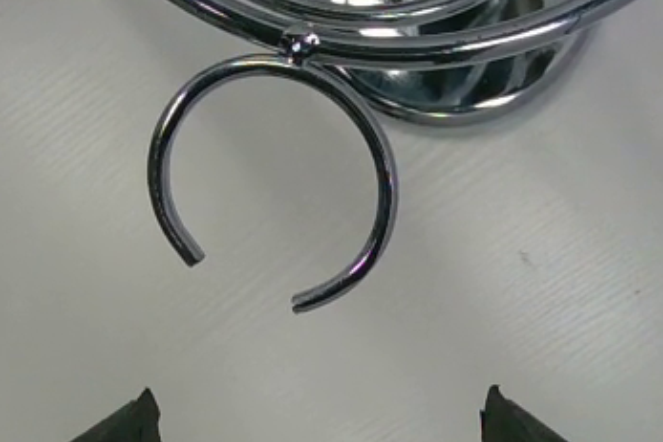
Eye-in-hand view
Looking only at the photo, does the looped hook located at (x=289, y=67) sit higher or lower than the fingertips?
Higher
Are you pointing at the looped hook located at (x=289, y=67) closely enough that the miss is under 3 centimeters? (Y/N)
N
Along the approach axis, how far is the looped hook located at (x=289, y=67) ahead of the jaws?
About 3.6 centimeters
